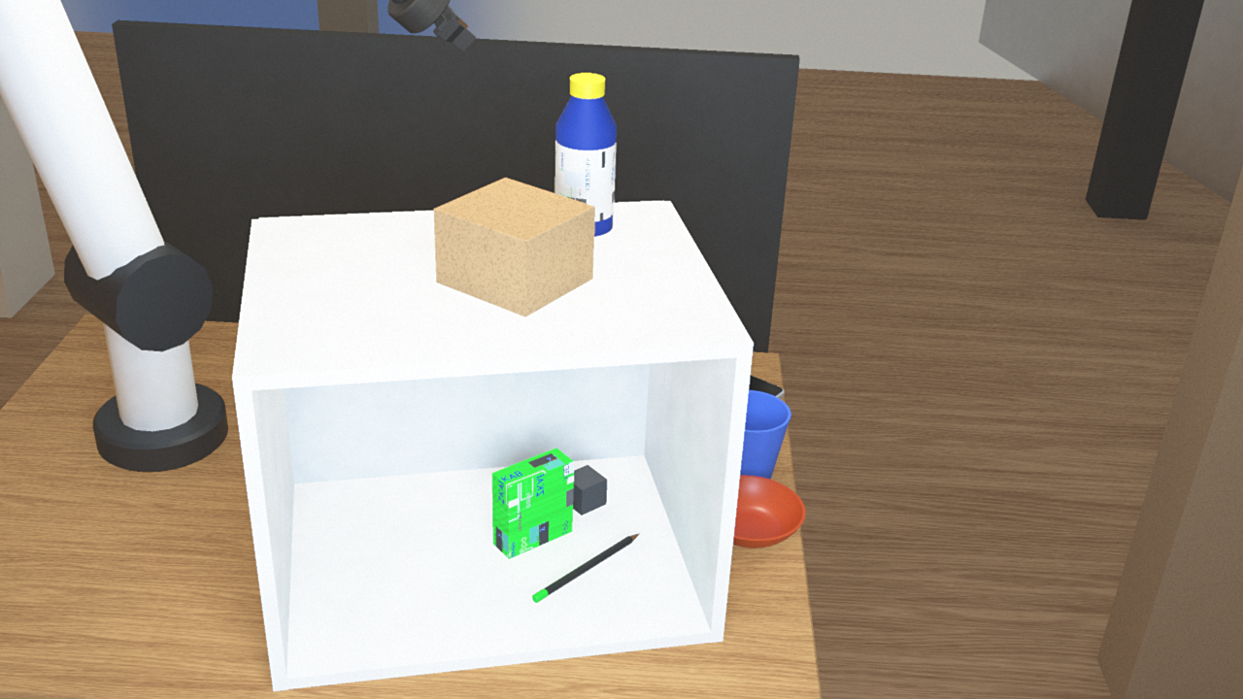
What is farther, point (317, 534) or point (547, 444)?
point (547, 444)

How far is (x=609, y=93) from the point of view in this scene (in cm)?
167.6

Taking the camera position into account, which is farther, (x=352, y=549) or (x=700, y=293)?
(x=352, y=549)

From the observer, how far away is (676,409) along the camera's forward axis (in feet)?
3.926

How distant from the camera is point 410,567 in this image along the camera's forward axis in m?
1.183

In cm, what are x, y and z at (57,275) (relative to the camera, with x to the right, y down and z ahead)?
(-162.2, -21.4, 366.3)

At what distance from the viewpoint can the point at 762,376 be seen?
1.536 meters

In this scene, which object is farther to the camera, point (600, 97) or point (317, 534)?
point (317, 534)

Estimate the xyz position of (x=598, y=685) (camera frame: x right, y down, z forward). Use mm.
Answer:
(-19, 284, 1076)

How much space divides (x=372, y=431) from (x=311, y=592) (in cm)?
19.1

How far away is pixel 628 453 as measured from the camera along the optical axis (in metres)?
1.353

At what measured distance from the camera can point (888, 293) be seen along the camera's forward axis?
12.348ft

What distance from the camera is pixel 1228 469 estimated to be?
2034mm

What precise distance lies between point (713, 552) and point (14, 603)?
625 mm

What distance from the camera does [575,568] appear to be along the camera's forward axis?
1.191m

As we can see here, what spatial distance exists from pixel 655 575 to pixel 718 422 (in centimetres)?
20.7

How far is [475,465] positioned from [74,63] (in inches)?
21.11
